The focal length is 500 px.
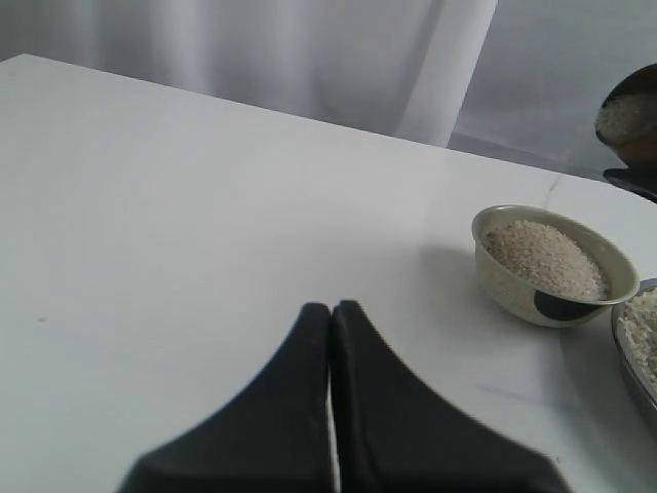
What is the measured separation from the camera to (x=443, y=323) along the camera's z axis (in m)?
0.384

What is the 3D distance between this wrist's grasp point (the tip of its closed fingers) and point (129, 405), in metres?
0.222

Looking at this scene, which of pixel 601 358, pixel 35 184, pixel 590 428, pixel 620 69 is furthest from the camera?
pixel 620 69

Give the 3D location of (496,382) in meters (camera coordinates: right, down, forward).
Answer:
(0.115, 0.107, 0.344)

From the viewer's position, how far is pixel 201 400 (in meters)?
0.303

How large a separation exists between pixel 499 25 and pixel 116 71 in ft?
1.736

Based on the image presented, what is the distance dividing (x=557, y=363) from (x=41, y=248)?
0.391 m

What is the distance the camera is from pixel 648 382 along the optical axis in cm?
30.7

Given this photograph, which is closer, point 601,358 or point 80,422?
point 80,422

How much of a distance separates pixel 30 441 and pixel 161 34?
553mm

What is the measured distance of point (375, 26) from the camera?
64.0cm

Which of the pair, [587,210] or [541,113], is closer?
[587,210]

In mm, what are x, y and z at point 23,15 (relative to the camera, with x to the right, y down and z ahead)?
(-420, -288, 706)

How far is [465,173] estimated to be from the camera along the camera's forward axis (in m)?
0.602

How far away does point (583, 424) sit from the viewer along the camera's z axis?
1.070 feet

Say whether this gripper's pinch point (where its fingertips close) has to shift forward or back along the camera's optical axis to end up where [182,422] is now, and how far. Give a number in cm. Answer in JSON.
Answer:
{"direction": "forward", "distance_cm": 17.0}

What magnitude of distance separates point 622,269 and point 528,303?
87 mm

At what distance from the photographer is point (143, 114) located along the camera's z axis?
1.952 ft

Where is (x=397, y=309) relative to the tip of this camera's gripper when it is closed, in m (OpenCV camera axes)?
(0.053, 0.035, 0.271)

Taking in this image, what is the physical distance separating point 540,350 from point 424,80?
1.326 feet

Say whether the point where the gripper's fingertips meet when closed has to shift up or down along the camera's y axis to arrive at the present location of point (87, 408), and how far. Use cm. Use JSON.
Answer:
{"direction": "down", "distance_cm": 7.3}

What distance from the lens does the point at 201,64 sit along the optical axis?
705 mm

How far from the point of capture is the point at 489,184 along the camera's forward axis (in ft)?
1.929

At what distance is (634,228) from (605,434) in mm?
308

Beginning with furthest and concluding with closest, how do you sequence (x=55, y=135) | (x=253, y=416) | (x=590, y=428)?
(x=55, y=135) → (x=590, y=428) → (x=253, y=416)

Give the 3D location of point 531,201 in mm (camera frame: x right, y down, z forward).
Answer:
(230, -25, 572)

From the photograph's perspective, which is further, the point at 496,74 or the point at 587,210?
the point at 496,74
